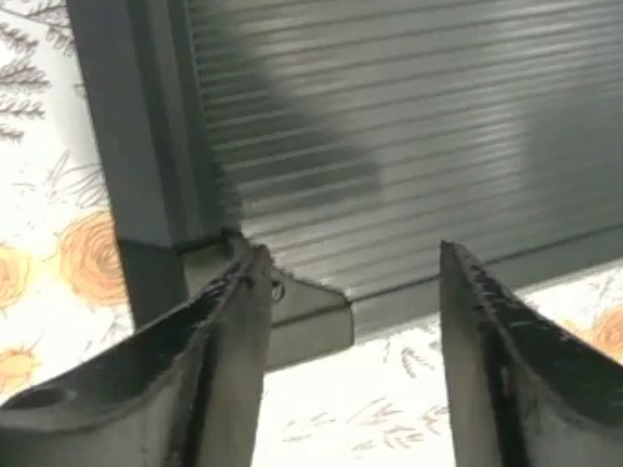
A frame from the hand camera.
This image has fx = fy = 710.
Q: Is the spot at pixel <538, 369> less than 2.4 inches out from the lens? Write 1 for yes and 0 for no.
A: 0
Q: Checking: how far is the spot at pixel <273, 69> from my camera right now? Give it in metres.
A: 0.143 metres
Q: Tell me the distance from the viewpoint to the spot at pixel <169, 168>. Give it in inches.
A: 5.7 inches
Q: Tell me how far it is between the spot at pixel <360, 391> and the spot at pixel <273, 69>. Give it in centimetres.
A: 21.6 centimetres
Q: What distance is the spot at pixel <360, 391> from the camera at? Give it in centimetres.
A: 33.0 centimetres
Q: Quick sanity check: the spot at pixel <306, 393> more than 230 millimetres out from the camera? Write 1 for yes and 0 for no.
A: 1
